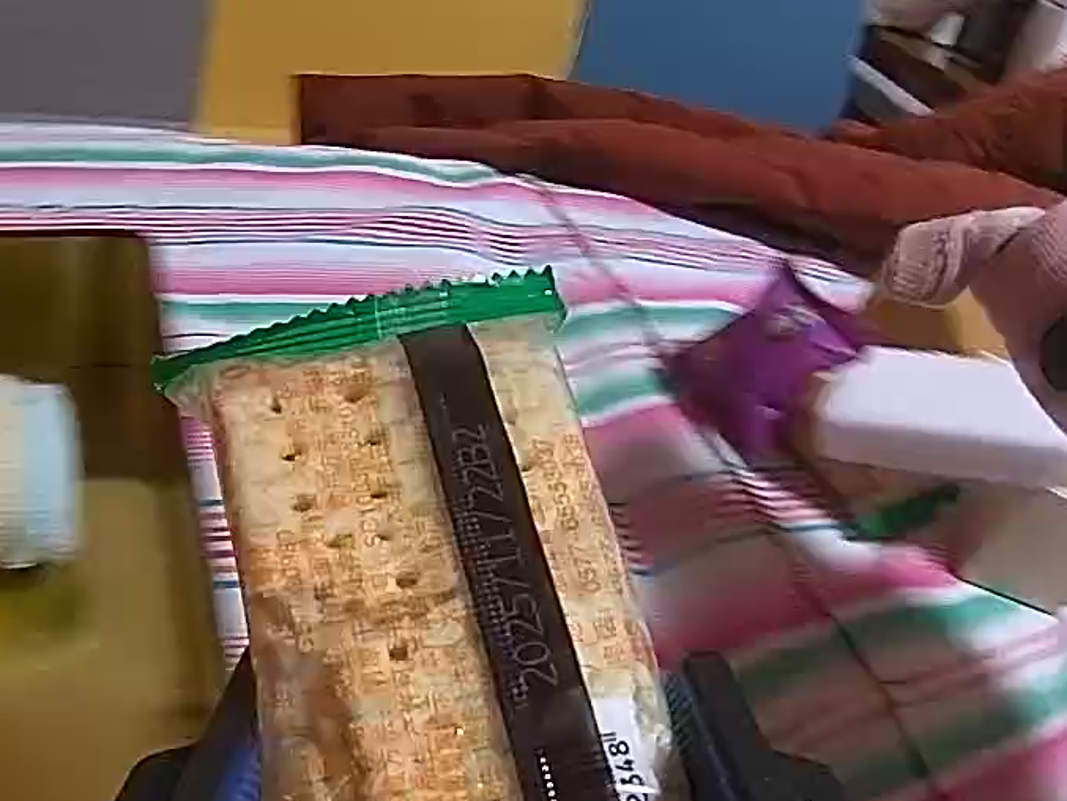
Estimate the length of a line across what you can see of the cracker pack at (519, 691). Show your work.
Actual span ≈ 4.5 cm
Opposite edges: (263, 740), (658, 665)
Span in pixels = √((658 − 263)² + (740 − 665)²) = 402 px
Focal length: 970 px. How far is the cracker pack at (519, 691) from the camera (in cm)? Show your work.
Distance = focal length × actual span / span in pixels = 970 × 4.5 / 402 = 10.9 cm
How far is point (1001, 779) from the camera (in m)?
0.247
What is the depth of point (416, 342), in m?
0.130
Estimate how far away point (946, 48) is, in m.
1.360
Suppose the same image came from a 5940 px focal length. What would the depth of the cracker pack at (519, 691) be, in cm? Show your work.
Distance = focal length × actual span / span in pixels = 5940 × 4.5 / 402 = 66.5 cm
